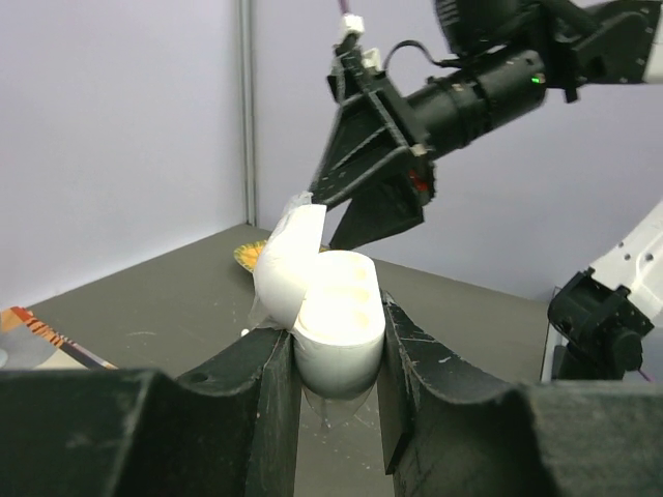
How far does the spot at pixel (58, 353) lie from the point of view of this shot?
50.5 centimetres

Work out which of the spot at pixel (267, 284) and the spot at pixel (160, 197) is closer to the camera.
the spot at pixel (267, 284)

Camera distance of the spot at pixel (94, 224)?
71.6 centimetres

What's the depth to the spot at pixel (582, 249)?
71.2 centimetres

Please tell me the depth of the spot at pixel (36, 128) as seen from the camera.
60.6 centimetres

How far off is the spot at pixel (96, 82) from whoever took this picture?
66.6 centimetres

